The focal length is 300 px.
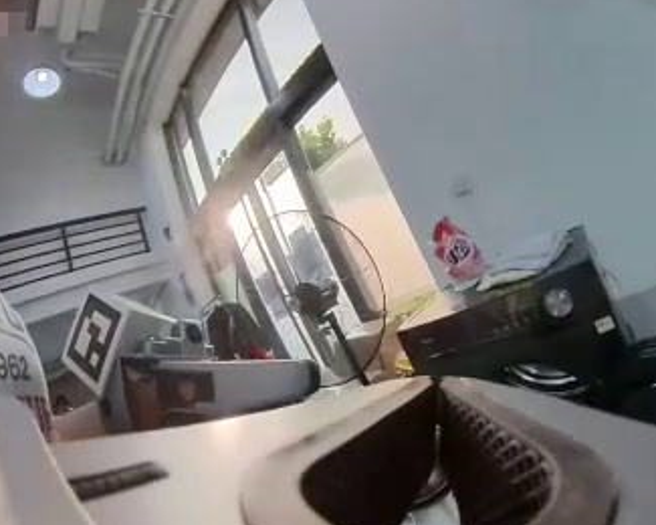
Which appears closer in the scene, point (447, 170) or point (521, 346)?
point (521, 346)

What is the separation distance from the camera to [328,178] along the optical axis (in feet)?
7.97

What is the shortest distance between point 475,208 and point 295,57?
2.09 metres

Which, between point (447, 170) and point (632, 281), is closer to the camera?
point (632, 281)

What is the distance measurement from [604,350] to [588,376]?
84 mm

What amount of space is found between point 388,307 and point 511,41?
1.90m

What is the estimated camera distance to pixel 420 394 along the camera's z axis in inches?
4.03

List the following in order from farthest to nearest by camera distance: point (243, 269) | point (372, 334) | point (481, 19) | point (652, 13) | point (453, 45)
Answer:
point (243, 269), point (372, 334), point (453, 45), point (481, 19), point (652, 13)

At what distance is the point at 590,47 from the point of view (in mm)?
727

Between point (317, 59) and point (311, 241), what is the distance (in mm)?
1464

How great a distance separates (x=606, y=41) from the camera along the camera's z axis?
66.9 centimetres

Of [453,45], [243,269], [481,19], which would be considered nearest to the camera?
[481,19]

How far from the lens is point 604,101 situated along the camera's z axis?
2.486 feet

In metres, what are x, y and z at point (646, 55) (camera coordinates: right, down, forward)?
(1.157, -0.810, 0.569)

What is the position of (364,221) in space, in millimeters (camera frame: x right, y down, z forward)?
(258, -302, 2248)

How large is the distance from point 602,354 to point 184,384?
2.467 ft

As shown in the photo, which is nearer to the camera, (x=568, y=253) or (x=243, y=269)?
(x=568, y=253)

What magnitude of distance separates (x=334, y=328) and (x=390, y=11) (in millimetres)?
1674

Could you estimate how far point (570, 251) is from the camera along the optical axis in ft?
1.98

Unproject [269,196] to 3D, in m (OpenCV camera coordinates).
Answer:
(-0.582, -0.622, 3.056)

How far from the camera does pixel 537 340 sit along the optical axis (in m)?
0.58

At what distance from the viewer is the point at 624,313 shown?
0.77 metres

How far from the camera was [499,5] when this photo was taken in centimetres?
93.5
